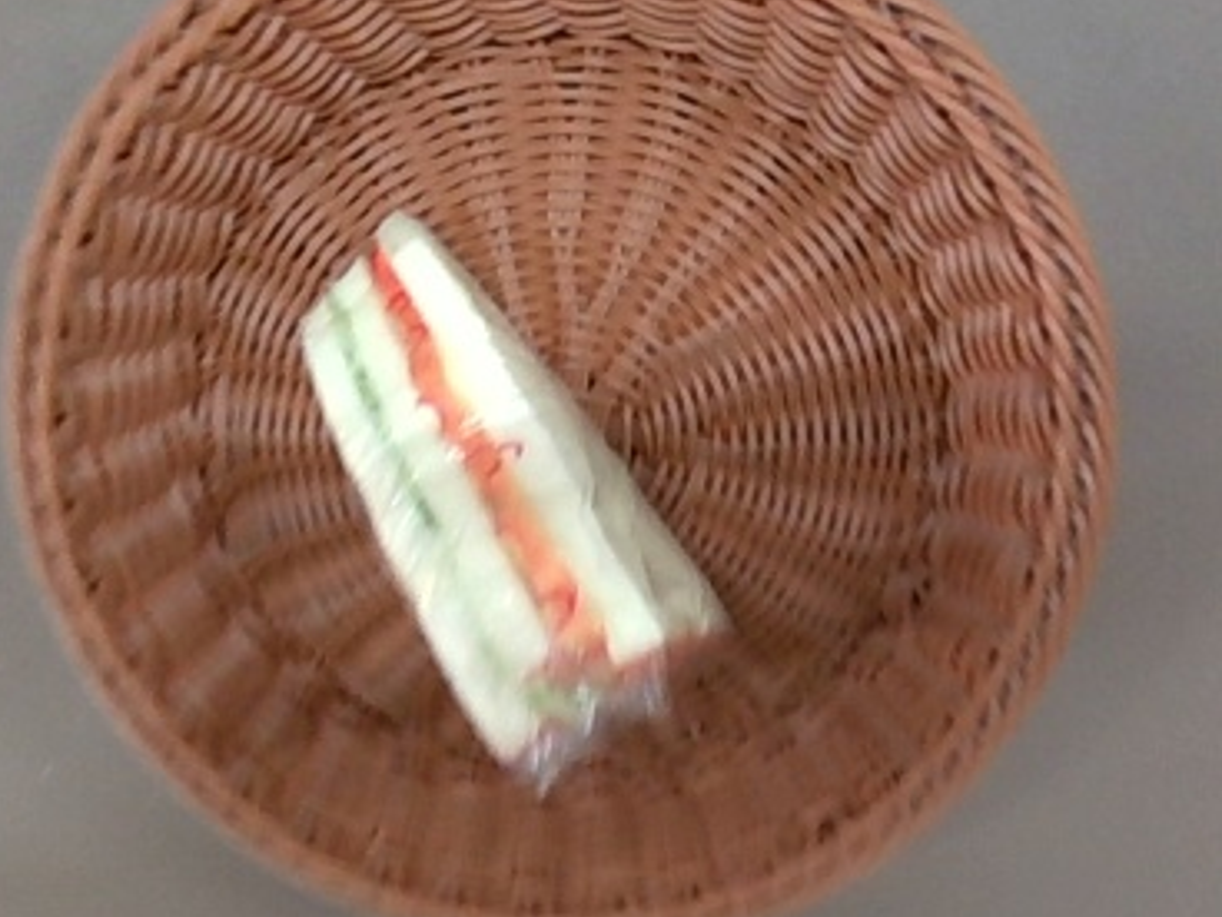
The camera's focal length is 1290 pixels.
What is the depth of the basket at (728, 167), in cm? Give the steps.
Physical span: about 28.6 cm
Edges: (11, 400), (1110, 400)
Span in pixels = 1110 - 11 = 1099 px
Distance = focal length * physical span / span in pixels = 1290 * 28.6 / 1099 = 33.6 cm
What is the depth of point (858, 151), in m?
0.35
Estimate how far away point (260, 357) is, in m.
0.37
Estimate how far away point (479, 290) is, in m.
0.35
